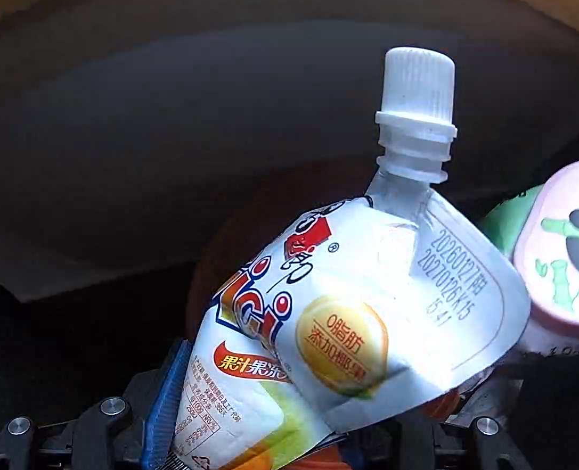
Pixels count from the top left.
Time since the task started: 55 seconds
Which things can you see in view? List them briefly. spouted pouch, pink and green item, gripper jaws
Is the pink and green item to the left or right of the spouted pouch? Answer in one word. right
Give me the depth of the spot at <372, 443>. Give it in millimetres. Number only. 62
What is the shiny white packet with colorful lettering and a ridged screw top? a jelly drink pouch
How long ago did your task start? 55 seconds
